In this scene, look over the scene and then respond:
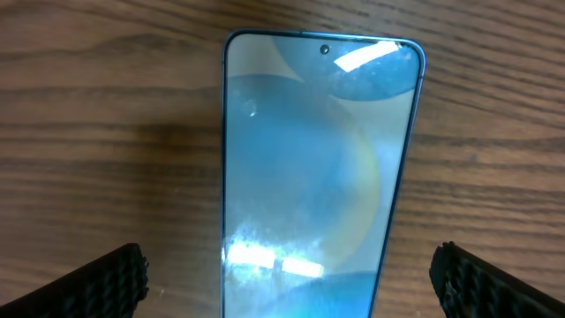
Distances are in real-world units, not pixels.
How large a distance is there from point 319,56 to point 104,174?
10.6cm

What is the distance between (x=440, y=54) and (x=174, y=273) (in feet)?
0.516

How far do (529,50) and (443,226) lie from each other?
82 millimetres

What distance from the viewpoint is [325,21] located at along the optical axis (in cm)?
11.0

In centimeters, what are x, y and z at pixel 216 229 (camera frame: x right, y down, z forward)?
(-3.2, 3.3, 13.7)

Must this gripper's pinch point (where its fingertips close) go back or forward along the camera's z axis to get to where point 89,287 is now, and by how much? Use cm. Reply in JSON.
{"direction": "back", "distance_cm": 2.4}

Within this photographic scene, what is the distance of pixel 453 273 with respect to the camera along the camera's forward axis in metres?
0.078

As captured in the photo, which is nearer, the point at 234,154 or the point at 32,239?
the point at 234,154

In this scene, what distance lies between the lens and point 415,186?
130 millimetres

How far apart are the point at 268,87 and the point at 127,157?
0.071 metres

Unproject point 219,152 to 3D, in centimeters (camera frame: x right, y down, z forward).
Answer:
(-2.8, -0.3, 12.5)

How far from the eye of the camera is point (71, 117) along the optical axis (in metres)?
0.121

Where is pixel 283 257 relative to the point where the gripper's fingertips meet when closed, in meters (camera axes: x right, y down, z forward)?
(0.001, 0.011, 0.036)

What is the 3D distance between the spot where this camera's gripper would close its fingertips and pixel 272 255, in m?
0.037

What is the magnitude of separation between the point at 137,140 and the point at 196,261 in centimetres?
6.5

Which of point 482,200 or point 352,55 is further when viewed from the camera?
point 482,200

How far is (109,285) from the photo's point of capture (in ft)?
0.258

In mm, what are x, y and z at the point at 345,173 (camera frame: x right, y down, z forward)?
(26, 6, 118)

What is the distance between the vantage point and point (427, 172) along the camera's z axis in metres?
0.128

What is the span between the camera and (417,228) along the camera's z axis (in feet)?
0.449

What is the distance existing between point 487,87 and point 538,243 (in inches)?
3.33

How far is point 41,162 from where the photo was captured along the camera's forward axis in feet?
0.417

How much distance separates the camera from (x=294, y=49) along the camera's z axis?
10.4 centimetres

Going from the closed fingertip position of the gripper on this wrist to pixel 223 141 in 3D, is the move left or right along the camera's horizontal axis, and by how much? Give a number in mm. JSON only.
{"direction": "left", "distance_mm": 23}
